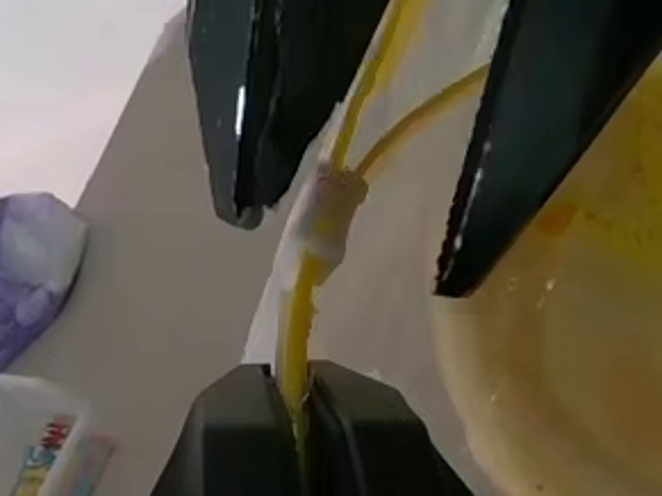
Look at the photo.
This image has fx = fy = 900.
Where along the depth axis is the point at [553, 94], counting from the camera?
approximately 8.2 cm
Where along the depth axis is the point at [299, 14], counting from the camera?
approximately 8.5 cm
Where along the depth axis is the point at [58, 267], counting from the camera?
approximately 61.2 cm
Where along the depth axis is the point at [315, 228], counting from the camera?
approximately 9.2 cm
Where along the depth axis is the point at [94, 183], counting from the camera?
approximately 71.6 cm
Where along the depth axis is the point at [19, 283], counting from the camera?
approximately 60.4 cm
